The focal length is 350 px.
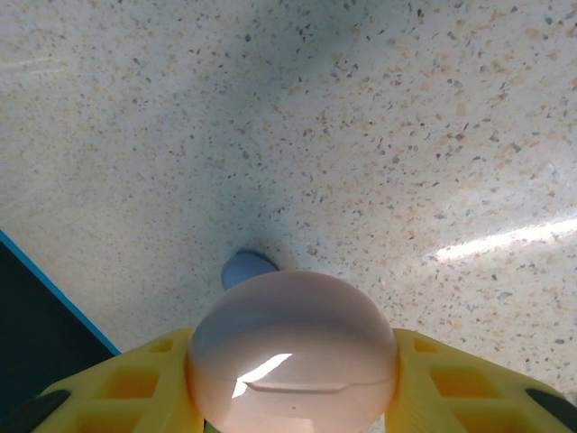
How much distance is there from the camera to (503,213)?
6.10 inches

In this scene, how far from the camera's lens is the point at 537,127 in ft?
0.431

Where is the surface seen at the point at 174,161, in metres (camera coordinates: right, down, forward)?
(-0.078, -0.040, 0.237)

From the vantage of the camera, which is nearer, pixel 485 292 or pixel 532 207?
pixel 532 207

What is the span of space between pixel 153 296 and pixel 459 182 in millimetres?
322

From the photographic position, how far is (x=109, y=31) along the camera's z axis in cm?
20.1

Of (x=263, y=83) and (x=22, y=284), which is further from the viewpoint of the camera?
(x=22, y=284)

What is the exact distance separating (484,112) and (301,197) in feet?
0.330

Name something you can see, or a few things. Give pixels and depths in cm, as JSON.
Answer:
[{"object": "pink case", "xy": [294, 346], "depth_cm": 6.8}]

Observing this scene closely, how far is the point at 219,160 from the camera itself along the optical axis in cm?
21.7

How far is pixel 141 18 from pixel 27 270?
1.761 feet

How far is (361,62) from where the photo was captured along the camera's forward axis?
0.148 metres

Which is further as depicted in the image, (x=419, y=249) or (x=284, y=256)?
(x=284, y=256)

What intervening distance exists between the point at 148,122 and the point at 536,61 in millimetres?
208

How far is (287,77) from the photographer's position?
0.167 m

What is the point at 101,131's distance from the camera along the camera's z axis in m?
0.257

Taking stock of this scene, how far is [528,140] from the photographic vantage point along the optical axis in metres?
0.135

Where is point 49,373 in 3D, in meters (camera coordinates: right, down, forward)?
(-0.372, 0.236, 0.540)
